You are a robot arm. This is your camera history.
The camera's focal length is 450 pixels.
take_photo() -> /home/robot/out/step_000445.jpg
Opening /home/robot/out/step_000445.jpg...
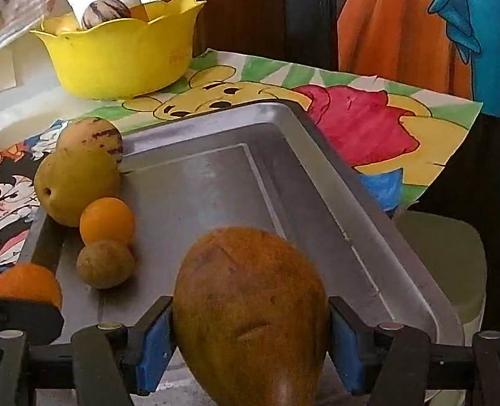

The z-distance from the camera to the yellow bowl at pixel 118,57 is 45.3 centimeters.
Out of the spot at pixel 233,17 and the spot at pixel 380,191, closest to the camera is the spot at pixel 380,191.
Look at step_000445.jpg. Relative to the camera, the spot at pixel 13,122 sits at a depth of 49.4 centimeters.
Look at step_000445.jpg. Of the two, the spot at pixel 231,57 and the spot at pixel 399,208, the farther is the spot at pixel 231,57.
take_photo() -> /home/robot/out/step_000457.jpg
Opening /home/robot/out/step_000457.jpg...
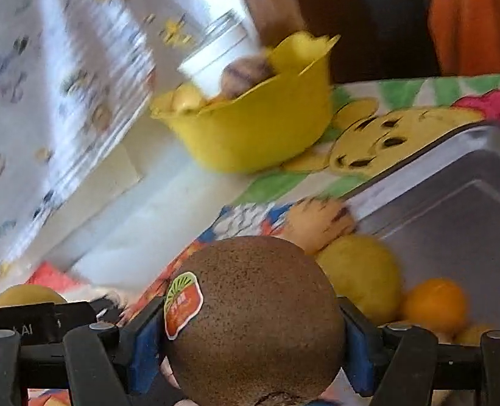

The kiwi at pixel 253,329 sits 10.7 centimeters from the camera.
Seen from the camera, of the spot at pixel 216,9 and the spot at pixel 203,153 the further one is the spot at pixel 216,9.
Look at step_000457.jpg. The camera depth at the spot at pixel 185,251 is 40.3 centimeters.
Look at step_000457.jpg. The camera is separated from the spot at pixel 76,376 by 7.3 centimeters.
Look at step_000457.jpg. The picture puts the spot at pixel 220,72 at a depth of 43.7 centimeters.
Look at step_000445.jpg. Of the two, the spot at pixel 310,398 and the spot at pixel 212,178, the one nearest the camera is the spot at pixel 310,398.
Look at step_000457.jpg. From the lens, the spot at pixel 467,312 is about 22.3 centimeters away.
